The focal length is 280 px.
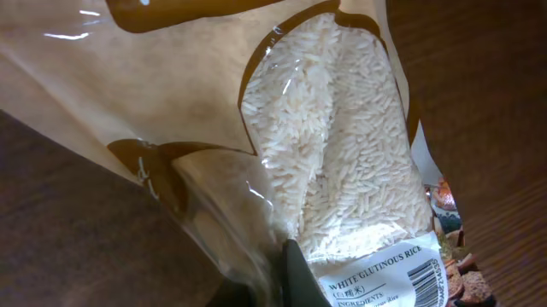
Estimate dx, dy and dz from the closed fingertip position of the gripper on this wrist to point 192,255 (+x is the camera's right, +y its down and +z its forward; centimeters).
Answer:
(-3.1, 0.6, 1.4)

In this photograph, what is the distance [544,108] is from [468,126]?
0.046 metres

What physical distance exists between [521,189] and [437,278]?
7.9cm

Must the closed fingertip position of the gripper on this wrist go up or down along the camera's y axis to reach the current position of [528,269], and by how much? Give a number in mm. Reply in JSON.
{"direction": "down", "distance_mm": 23}

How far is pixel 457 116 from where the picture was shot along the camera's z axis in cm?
13.1

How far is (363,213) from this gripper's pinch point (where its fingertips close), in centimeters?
3.5

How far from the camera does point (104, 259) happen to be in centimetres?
10.3

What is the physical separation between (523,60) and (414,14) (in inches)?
2.52

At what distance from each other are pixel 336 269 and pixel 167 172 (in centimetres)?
6.8

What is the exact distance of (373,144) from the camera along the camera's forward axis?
0.329 feet

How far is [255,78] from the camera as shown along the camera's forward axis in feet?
0.323

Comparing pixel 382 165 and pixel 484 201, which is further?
pixel 484 201

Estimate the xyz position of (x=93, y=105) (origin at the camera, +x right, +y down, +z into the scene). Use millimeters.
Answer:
(-64, -17, 100)

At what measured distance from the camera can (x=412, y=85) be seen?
0.127 m

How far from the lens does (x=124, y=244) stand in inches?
4.10

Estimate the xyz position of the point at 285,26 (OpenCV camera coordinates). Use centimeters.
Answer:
(0.5, -4.6, 10.1)

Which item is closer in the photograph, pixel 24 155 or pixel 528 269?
pixel 24 155

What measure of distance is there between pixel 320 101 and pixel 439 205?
0.224 ft

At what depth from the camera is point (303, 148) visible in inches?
3.81

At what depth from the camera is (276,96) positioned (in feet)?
0.319

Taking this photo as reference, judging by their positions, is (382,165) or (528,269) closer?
(382,165)

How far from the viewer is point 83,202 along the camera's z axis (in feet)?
0.334

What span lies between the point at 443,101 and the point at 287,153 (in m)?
0.087

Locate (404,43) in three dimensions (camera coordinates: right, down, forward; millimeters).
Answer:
(62, -50, 127)

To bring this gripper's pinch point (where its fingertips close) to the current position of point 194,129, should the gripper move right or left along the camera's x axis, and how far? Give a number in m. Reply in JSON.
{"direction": "left", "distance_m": 0.027}
